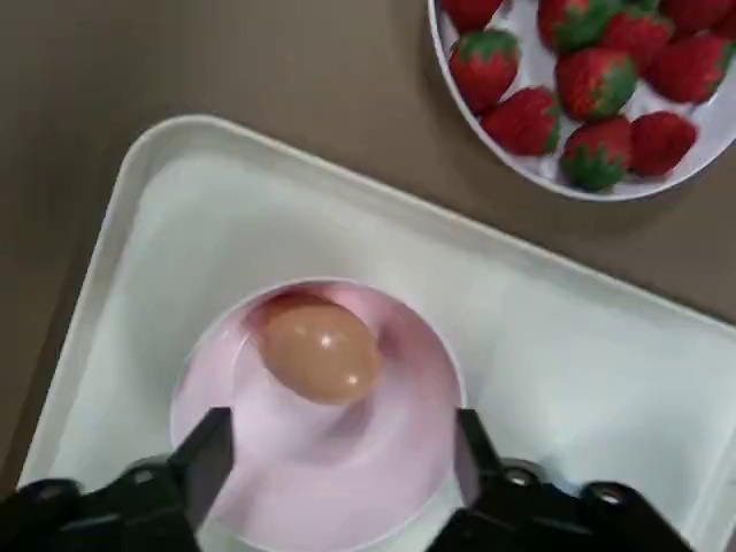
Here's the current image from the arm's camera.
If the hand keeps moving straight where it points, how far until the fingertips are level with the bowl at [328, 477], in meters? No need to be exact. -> 0.05 m.
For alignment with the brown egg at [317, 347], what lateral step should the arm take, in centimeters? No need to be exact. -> 1 cm to the left.
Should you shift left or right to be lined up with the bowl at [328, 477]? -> Left.
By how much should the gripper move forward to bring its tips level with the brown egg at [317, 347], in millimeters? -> 14 mm.
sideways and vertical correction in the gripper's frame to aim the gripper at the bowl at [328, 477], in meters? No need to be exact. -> 0.01 m to the left, then 0.05 m down.
